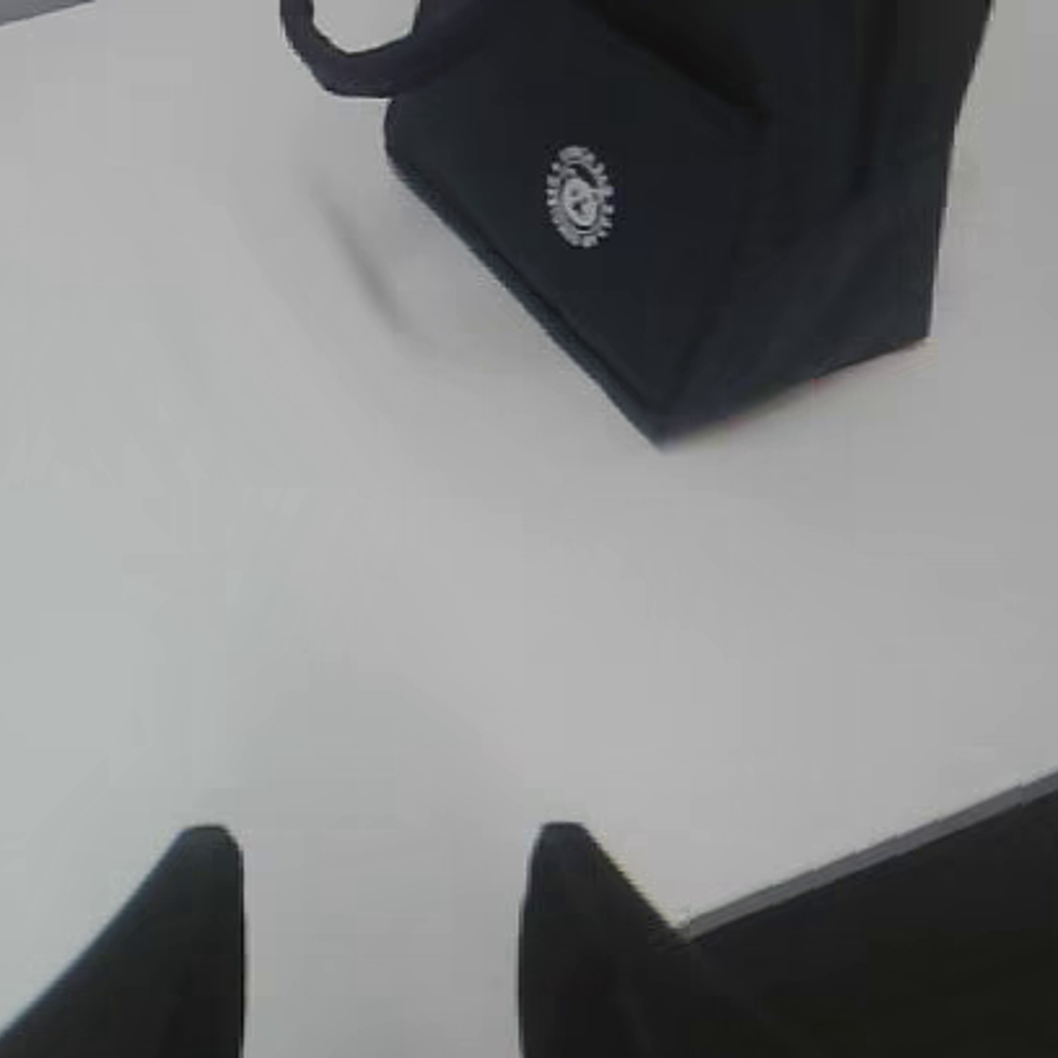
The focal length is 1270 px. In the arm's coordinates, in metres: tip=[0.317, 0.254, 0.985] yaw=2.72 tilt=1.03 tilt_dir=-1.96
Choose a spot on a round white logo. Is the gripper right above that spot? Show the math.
Round white logo: pixel (584, 198)
Going straight down, the gripper lands: below the picture
Gap right in the picture ~ 0.064 m
Gap up in the picture ~ 0.333 m
Picture right, in the arm's axes = (cos(yaw), sin(yaw)) = (cos(2.72), sin(2.72)) = (-0.912, 0.409)
Picture up, in the arm's axes = (-sin(yaw), cos(yaw)) = (-0.409, -0.912)
Move = gap right * picture right + gap up * picture up = 0.064 * (-0.912, 0.409) + 0.333 * (-0.409, -0.912) = (-0.195, -0.278) m
Goal = tip + move = (0.317, 0.254) + (-0.195, -0.278) = (0.122, -0.024) m
Distance to move = sqrt((-0.195)**2 + (-0.278)**2) = 0.340 m
Lined up (within 0.02 m)? 0.340 >= 0.02, so no
